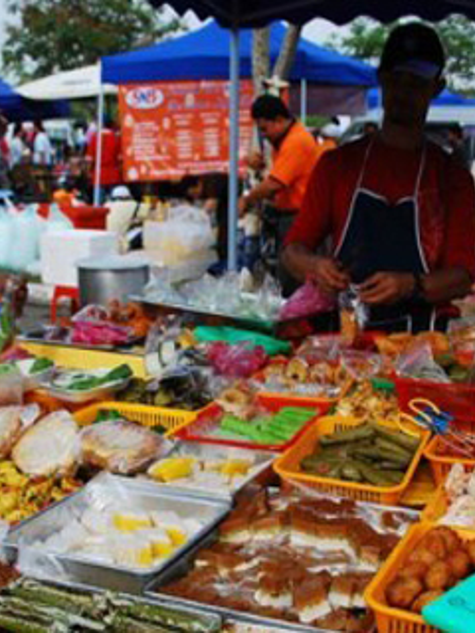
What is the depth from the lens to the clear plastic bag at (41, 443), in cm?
255.1
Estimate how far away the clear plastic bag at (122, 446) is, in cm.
258.2
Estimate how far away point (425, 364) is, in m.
2.999
